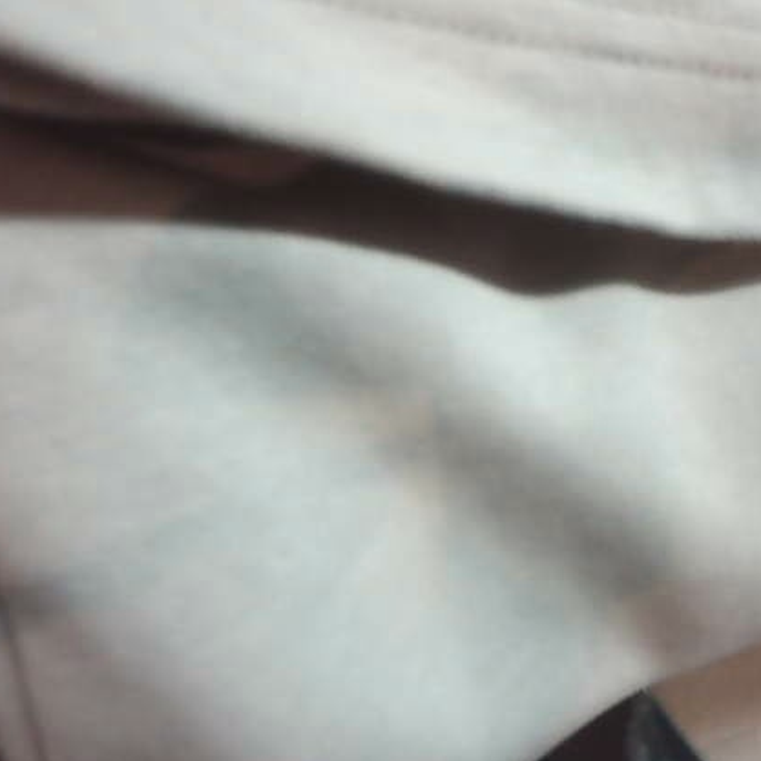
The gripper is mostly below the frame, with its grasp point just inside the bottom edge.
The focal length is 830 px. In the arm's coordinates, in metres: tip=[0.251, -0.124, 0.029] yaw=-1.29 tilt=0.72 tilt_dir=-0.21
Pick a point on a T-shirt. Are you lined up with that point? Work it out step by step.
T-shirt: at (438, 466)
Where the gripper would land, going straight down: (410, 724)
Error right in the picture: about -0.001 m
Error up in the picture: about 0.029 m
Picture right, in the arm's axes = (cos(yaw), sin(yaw)) = (cos(-1.29), sin(-1.29)) = (0.277, -0.961)
Picture up, in the arm's axes = (-sin(yaw), cos(yaw)) = (0.961, 0.277)
Move = error right * picture right + error up * picture up = -0.001 * (0.277, -0.961) + 0.029 * (0.961, 0.277) = (0.028, 0.009) m
Target = tip + move = (0.251, -0.124) + (0.028, 0.009) = (0.279, -0.115) m
Distance to move = sqrt(0.028^2 + 0.009^2) = 0.029 m
Lined up (within 0.02 m)? 0.029 >= 0.02, so no
